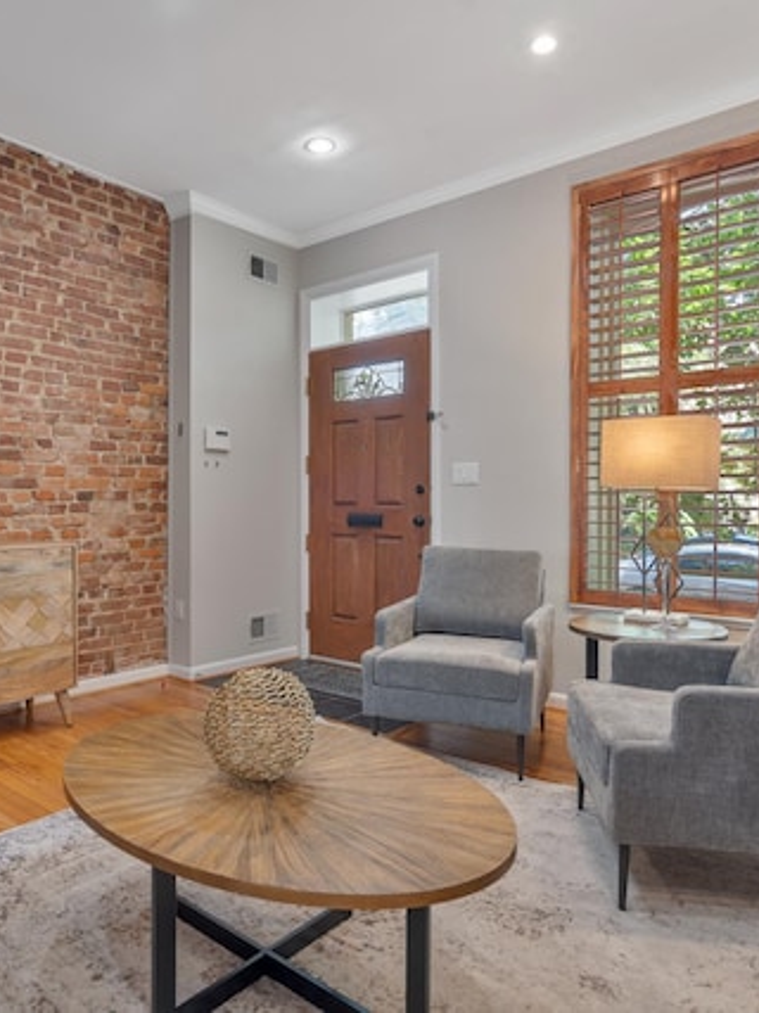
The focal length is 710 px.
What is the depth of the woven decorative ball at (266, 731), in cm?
152.5
